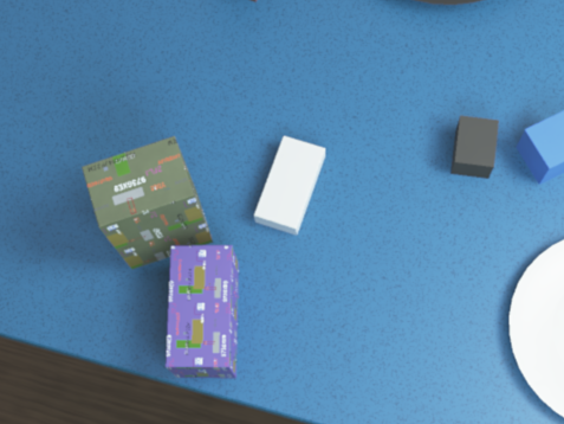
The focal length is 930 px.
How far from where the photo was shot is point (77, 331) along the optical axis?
0.995m

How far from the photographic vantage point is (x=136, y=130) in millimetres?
1065

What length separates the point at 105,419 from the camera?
69.01 inches

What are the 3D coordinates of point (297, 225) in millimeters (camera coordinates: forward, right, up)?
(996, 16, -15)

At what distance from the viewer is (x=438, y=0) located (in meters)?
1.074

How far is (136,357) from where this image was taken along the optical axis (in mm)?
984

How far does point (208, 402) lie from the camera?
175.5 centimetres

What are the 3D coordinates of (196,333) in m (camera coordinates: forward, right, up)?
(0.911, -0.084, -0.119)

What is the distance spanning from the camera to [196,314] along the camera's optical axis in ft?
3.009

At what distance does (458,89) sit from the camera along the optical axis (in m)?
1.063

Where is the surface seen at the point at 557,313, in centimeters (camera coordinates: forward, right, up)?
(97.5, 28.5, -10.5)

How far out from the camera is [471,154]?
0.999m
